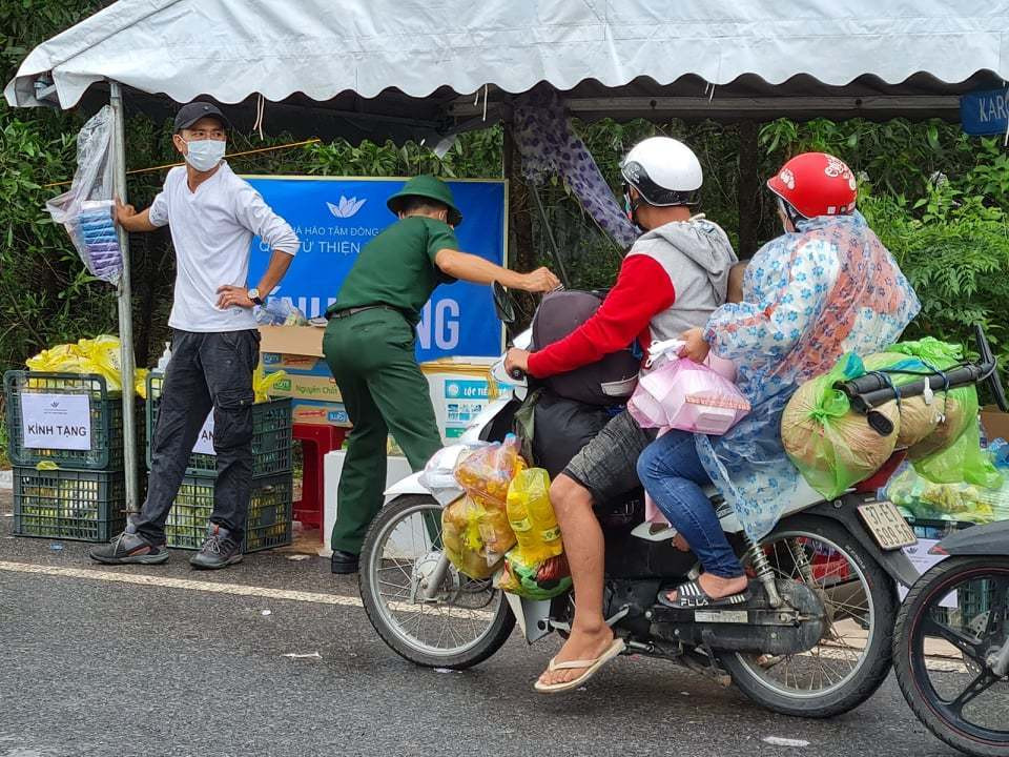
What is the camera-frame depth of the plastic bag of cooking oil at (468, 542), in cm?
514.8
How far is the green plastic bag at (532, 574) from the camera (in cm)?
502.7
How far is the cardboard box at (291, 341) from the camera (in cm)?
802.3
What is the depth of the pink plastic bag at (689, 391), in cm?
464.5
